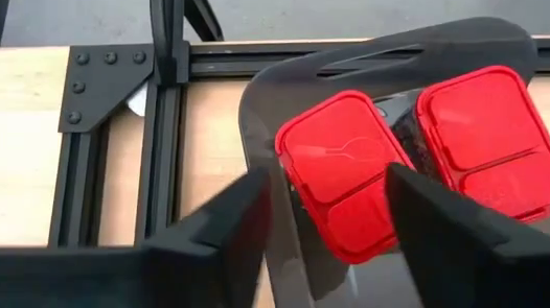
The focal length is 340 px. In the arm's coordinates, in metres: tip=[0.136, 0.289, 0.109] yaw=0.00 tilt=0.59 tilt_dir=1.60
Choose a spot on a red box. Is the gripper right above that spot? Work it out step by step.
Red box: pixel (337, 144)
Going straight down, the gripper lands at: (322, 186)
Offset right in the picture ≈ 0.007 m
Offset up in the picture ≈ 0.016 m
Picture right, in the arm's axes = (cos(yaw), sin(yaw)) = (cos(0.00), sin(0.00)) = (1.000, 0.000)
Picture up, in the arm's axes = (-sin(yaw), cos(yaw)) = (0.000, 1.000)
Move = offset right × picture right + offset up × picture up = 0.007 × (1.000, 0.000) + 0.016 × (0.000, 1.000) = (0.007, 0.016) m
Goal = tip + move = (0.136, 0.289) + (0.007, 0.016) = (0.143, 0.305) m
Length of the move = √(0.007² + 0.016²) = 0.017 m
Lined up (within 0.02 m)? 0.017 < 0.02, so yes
